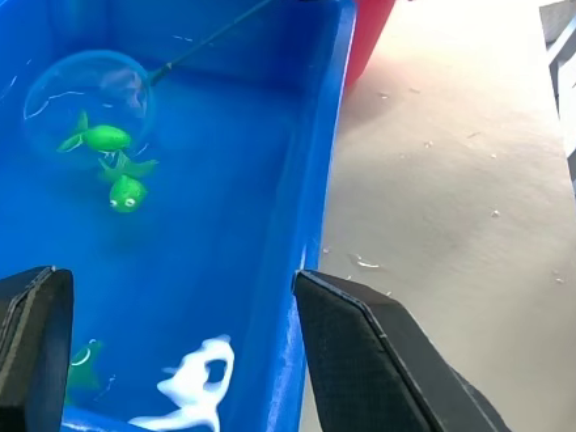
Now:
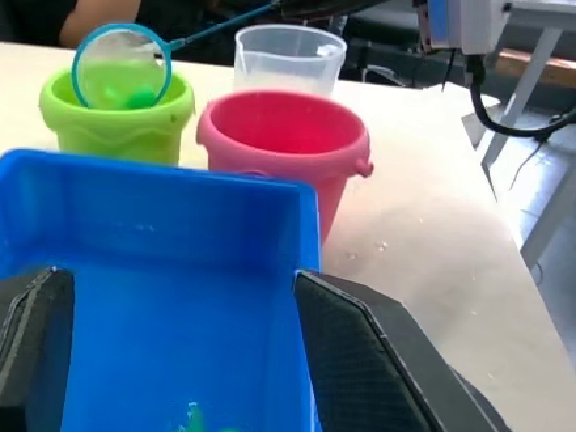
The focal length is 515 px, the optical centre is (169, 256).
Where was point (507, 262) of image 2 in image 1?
[541, 120]
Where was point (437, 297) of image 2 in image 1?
[461, 142]
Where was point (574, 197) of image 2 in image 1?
out of view
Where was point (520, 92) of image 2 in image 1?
out of view
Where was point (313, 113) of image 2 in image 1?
out of view
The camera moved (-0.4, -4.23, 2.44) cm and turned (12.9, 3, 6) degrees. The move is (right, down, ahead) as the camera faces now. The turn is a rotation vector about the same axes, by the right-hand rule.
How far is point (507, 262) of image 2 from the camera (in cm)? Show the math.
Match in image 1: (541, 120)
Lens distortion: too large to triangulate
Depth by eye ~ 35.1 cm
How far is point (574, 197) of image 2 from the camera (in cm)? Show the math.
Match in image 1: out of view, so can't triangulate
Depth by eye ~ 118.9 cm
